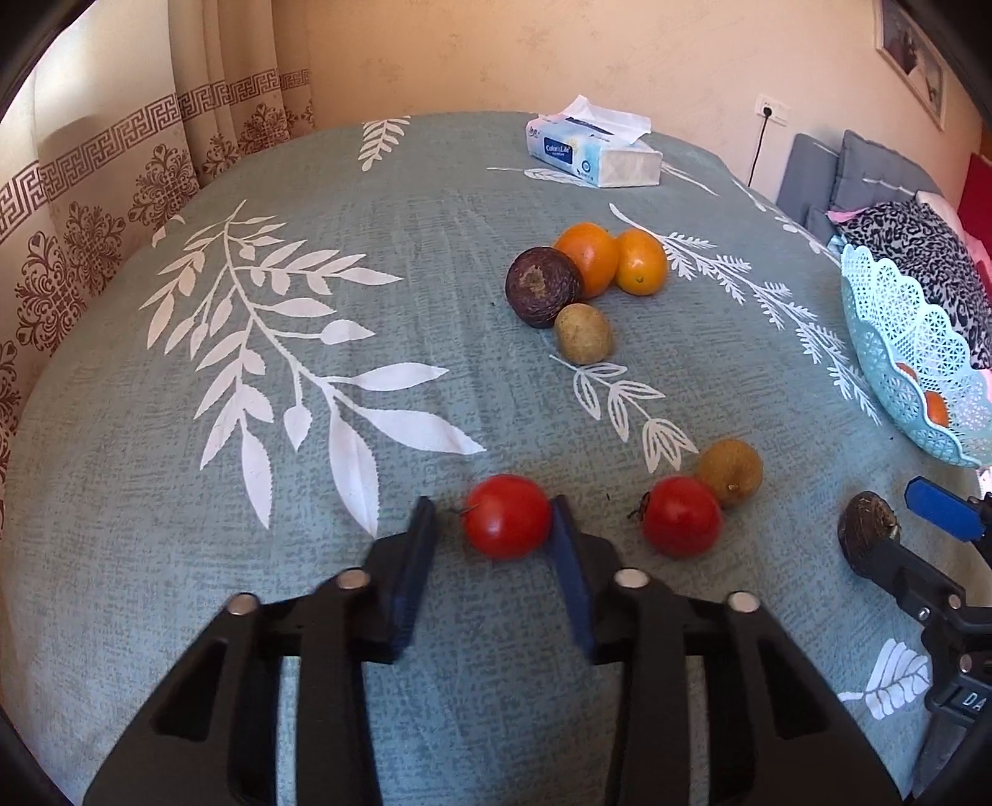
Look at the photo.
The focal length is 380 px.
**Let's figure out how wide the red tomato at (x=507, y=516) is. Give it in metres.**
0.027

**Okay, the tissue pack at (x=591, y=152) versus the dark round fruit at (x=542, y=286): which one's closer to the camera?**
dark round fruit

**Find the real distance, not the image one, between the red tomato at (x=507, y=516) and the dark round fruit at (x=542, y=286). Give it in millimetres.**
113

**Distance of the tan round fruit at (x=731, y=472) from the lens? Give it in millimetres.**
117

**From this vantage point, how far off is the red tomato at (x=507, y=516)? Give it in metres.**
0.107

